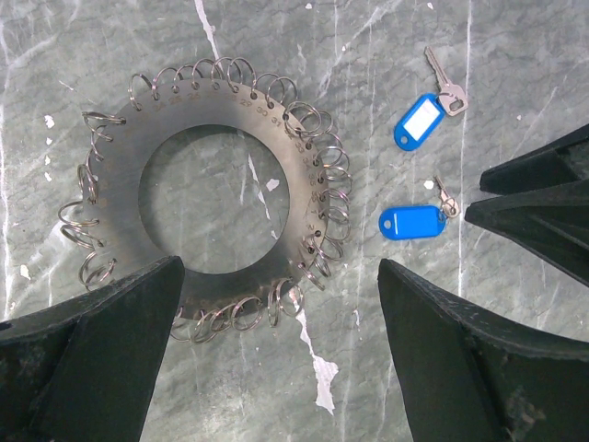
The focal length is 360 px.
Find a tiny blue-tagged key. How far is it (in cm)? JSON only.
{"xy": [426, 114], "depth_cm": 25.3}
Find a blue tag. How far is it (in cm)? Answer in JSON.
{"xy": [411, 221], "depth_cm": 24.5}
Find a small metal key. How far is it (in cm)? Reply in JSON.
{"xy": [453, 97], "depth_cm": 25.8}
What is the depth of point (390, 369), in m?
0.242
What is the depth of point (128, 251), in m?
0.193
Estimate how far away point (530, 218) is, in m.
0.184
